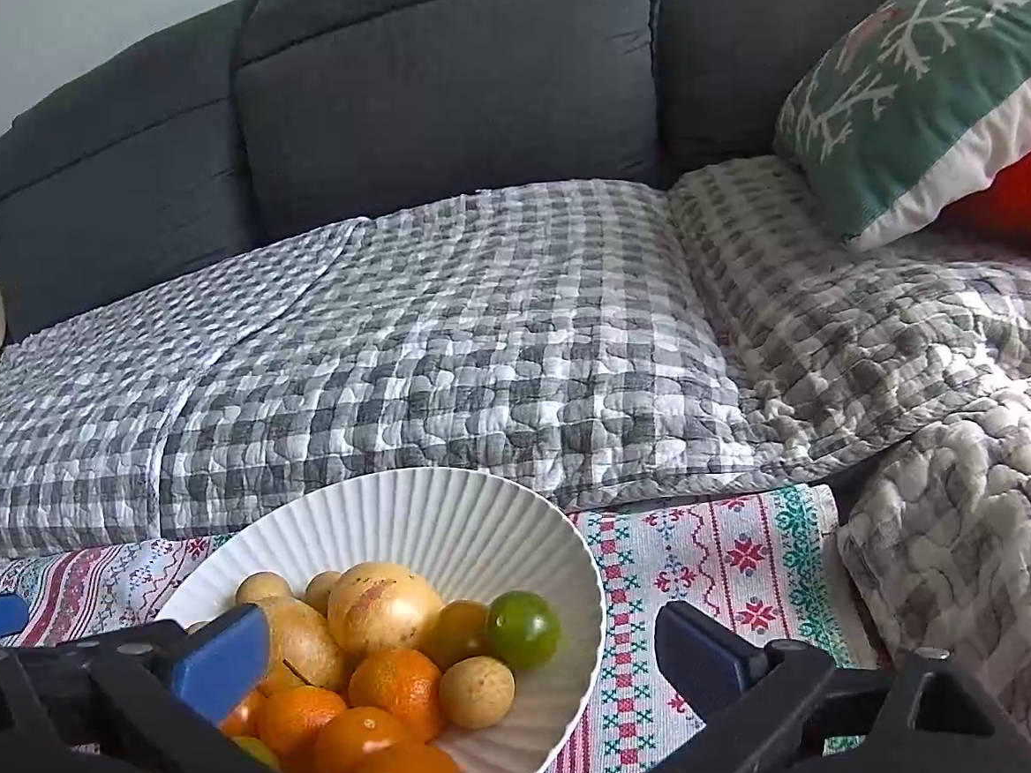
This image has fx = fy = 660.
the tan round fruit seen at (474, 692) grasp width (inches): 1
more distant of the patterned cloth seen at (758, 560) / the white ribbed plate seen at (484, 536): white ribbed plate
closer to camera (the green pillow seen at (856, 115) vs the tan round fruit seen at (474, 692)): tan round fruit
